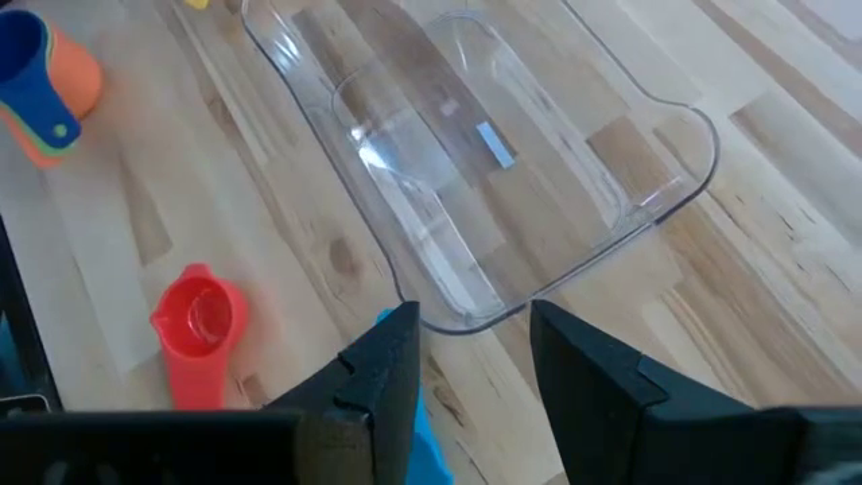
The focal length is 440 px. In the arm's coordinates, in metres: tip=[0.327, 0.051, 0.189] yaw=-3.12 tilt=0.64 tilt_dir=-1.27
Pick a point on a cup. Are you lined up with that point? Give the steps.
Cup: at (49, 68)
Going straight down, the gripper lands at: (515, 343)
Gap right in the image ≈ -0.357 m
Gap up in the image ≈ 0.213 m
Image right, in the arm's axes = (cos(yaw), sin(yaw)) = (cos(-3.12), sin(-3.12)) = (-1.000, -0.022)
Image up, in the arm's axes = (-sin(yaw), cos(yaw)) = (0.022, -1.000)
Move = gap right × image right + gap up × image up = -0.357 × (-1.000, -0.022) + 0.213 × (0.022, -1.000) = (0.362, -0.205) m
Target = tip + move = (0.327, 0.051) + (0.362, -0.205) = (0.689, -0.154) m
Length of the move = √(0.362² + (-0.205)²) = 0.416 m
Lined up (within 0.02 m)? 0.416 ≥ 0.02, so no
